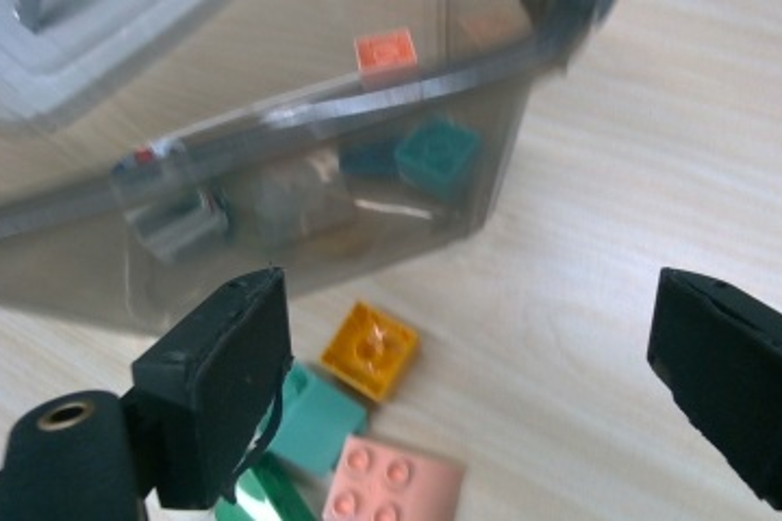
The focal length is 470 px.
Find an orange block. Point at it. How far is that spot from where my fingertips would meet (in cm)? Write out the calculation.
Where the fingertips would meet: at (466, 296), depth ~ 11.2 cm
Orange block: at (372, 350), depth ~ 20.4 cm
Forward = object depth - fingertip depth = 20.4 - 11.2 = 9.2 cm
Right of the fingertips ~ -3.3 cm
Down from the fingertips ~ 3.0 cm
Total distance = sqrt(forward**2 + right**2 + down**2) = sqrt(9.2**2 + (-3.3)**2 + 3.0**2) = 10.2 cm
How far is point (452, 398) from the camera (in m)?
0.21
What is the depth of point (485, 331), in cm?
22.0
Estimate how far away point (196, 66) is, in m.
0.30
